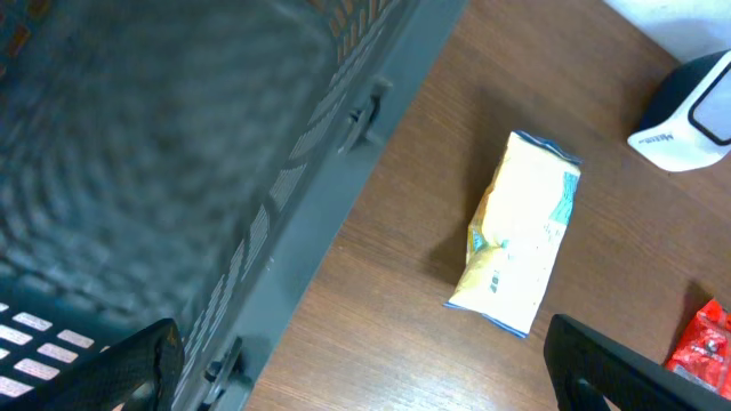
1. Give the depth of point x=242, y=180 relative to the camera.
37.0 centimeters
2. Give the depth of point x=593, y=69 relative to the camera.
46.9 centimeters
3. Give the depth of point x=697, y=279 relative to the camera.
51.0 centimeters
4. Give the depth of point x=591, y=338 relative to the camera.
7.8 centimeters
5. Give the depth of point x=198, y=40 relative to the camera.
36.0 centimeters
